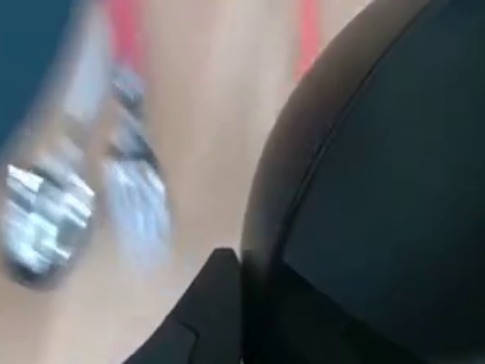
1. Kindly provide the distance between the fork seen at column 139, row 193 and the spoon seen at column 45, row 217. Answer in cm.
~5.2cm
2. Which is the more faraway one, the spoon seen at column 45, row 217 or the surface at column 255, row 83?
the surface at column 255, row 83
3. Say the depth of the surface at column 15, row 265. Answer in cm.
~25.9cm
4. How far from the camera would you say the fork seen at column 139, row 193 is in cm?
~28.3cm
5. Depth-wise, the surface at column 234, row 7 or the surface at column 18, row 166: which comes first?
the surface at column 18, row 166
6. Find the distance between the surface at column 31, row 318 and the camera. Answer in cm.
~26.4cm
